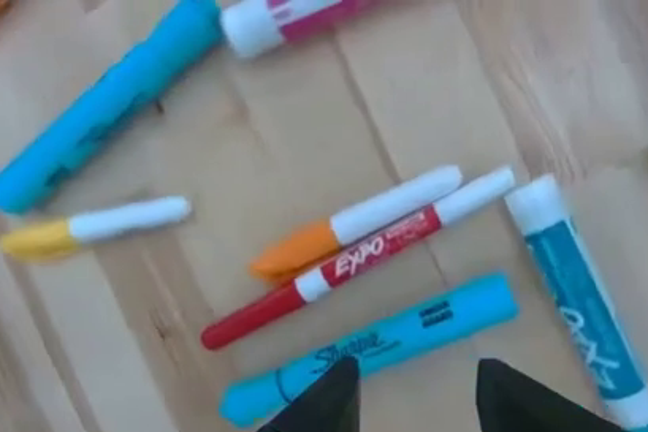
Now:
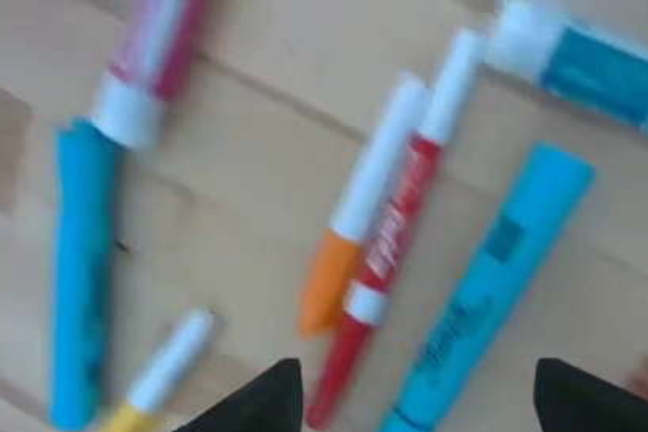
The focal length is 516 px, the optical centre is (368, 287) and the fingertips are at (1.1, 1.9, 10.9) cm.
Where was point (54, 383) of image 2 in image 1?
[11, 162]
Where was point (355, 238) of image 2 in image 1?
[342, 240]
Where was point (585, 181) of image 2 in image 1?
[507, 316]
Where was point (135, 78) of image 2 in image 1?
[278, 8]
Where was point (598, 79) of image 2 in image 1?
[558, 263]
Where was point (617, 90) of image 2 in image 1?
[563, 278]
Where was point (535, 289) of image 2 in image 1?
[428, 359]
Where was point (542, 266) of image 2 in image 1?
[444, 346]
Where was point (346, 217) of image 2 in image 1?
[345, 221]
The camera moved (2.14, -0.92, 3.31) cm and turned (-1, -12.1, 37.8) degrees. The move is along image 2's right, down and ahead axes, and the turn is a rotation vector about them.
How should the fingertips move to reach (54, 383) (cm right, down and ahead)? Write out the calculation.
Match in image 1: (11, 162)
Lens distortion: small
Without the rotation = (11, 162) rotated by (1, 12.1, -37.8) degrees = (144, 353)
Parallax in x = 144 − 54 = 90 px
Pixels from centre = 144 − 368 = -224 px
Depth = (focal length × move right − pixels from centre × move ahead) ÷ parallax = (516 × 2.14 − (-224) × 3.31) ÷ 90 = (1104.24 − (-741.44)) ÷ 90 = 1845.68 ÷ 90 = 20.5 cm
Right of the camera ≈ -12.7 cm
Down from the camera ≈ 3.8 cm
Offset = (right, down, depth) − fingertips = (-12.7, 3.8, 20.5) − (1.1, 1.9, 10.9) = (-13.8, 1.9, 9.6) cm
Between the fingers? no
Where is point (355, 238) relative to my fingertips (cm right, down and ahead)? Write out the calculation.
Match in image 1: (342, 240)
Lens distortion: small
Without the rotation = (342, 240) rotated by (1, 12.1, -37.8) degrees = (417, 222)
Parallax in x = 417 − 355 = 62 px
Pixels from centre = 417 − 368 = 49 px
Depth = (focal length × move right − pixels from centre × move ahead) ÷ parallax = (516 × 2.14 − 49 × 3.31) ÷ 62 = (1104.24 − 162.19) ÷ 62 = 942.05 ÷ 62 = 15.2 cm
Right of the camera = (x − centre x) × depth ÷ focal length = (355 − 368) × 15.2 ÷ 516 = -0.4 cm
Down from the camera = (y − centre y) × depth ÷ focal length = (238 − 287) × 15.2 ÷ 516 = -1.4 cm
Offset = (right, down, depth) − fingertips = (-0.4, -1.4, 15.2) − (1.1, 1.9, 10.9) = (-1.5, -3.3, 4.3) cm
Between the fingers? no
